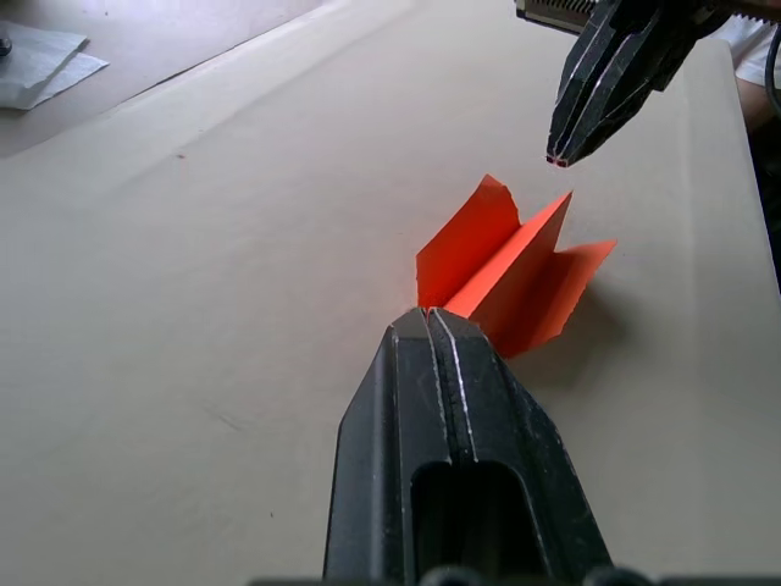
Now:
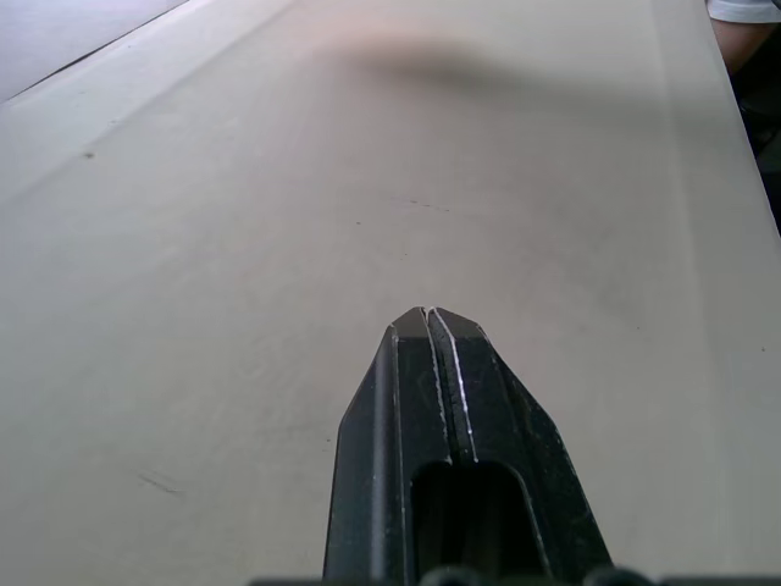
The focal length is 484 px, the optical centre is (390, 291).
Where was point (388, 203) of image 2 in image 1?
[431, 220]
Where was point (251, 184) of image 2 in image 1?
[314, 194]
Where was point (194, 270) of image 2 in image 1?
[264, 259]
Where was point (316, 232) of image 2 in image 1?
[368, 239]
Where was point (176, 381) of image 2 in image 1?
[247, 347]
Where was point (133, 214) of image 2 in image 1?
[214, 208]
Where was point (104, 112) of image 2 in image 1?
[193, 122]
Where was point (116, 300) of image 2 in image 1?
[199, 277]
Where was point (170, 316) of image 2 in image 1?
[243, 295]
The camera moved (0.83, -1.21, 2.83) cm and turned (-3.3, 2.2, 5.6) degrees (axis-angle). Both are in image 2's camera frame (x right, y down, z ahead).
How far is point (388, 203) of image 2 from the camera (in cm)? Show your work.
Same point in image 1: (431, 220)
Lens distortion: small
With the camera's turn undone = (431, 220) rotated by (3.3, -2.2, -5.6) degrees = (404, 189)
Parallax in x = 404 − 388 = 16 px
Pixels from centre = 404 − 390 = 14 px
Depth = (focal length × move right − pixels from centre × move ahead) ÷ parallax = (484 × 0.83 − 14 × 2.83) ÷ 16 = (401.72 − 39.62) ÷ 16 = 362.1 ÷ 16 = 22.6 cm
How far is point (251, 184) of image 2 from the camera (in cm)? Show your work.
Same point in image 1: (314, 194)
Lens distortion: small
With the camera's turn undone = (314, 194) rotated by (3.3, -2.2, -5.6) degrees = (283, 173)
Parallax in x = 283 − 251 = 32 px
Pixels from centre = 283 − 390 = -107 px
Depth = (focal length × move right − pixels from centre × move ahead) ÷ parallax = (484 × 0.83 − (-107) × 2.83) ÷ 32 = (401.72 − (-302.81)) ÷ 32 = 704.53 ÷ 32 = 22.0 cm
